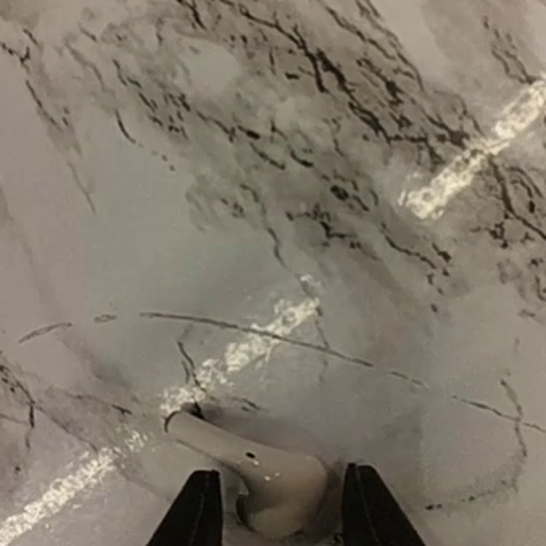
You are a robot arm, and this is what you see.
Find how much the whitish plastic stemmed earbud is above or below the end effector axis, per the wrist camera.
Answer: I'd say 0.002 meters up.
